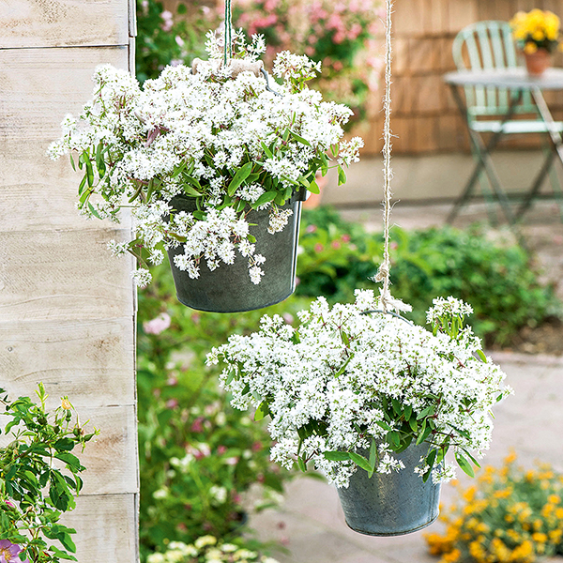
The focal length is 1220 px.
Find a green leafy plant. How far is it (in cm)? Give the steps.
Position in the image: (365, 386)
Edge pixels: (207, 360), (506, 394)
Size in the image = sqrt((506 - 207)^2 + (394 - 360)^2) = 301 px
Actual size ≈ 38.8 cm
Distance = focal length * actual size / size in the image = 1220 * 38.8 / 301 = 157.3 cm
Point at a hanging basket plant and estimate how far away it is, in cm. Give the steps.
Position in the image: (209, 168)
Edge pixels: (54, 143), (342, 182)
Size in the image = sqrt((342 - 54)^2 + (182 - 143)^2) = 291 px
Actual size ≈ 37.3 cm
Distance = focal length * actual size / size in the image = 1220 * 37.3 / 291 = 156.4 cm
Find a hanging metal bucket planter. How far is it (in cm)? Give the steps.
Position in the image: (236, 274)
Edge pixels: (178, 300), (297, 239)
Size in the image = sqrt((297 - 178)^2 + (300 - 239)^2) = 134 px
Actual size ≈ 18.0 cm
Distance = focal length * actual size / size in the image = 1220 * 18.0 / 134 = 163.9 cm
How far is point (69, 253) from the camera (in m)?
1.70
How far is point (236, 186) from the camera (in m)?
1.54
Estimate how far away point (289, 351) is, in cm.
161.0
